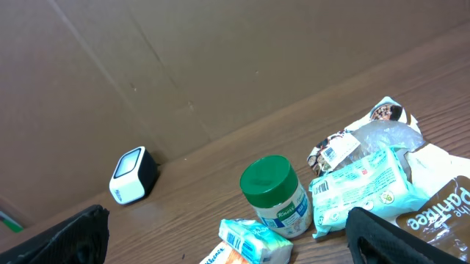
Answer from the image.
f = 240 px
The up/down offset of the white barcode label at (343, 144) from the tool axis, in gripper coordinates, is 8.0 cm down.
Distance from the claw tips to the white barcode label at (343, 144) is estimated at 27.7 cm.
